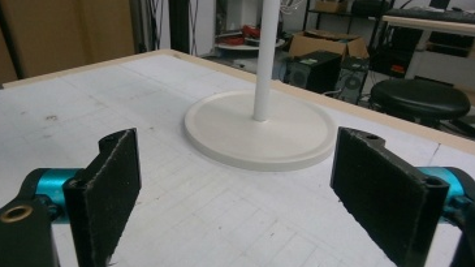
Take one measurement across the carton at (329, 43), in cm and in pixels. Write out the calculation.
Physical size ≈ 62.8 cm
Endpoints: (292, 43), (365, 44)
Apparent size = √((365 − 292)² + (44 − 43)²) = 73 px
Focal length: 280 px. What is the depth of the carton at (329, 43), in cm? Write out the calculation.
Depth = focal length × physical size / apparent size = 280 × 62.8 / 73 = 240.9 cm
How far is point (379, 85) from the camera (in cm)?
112.9
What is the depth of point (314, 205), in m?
0.269
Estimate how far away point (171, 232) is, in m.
0.240
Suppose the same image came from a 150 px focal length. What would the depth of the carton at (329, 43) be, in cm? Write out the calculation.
Depth = focal length × physical size / apparent size = 150 × 62.8 / 73 = 129.0 cm
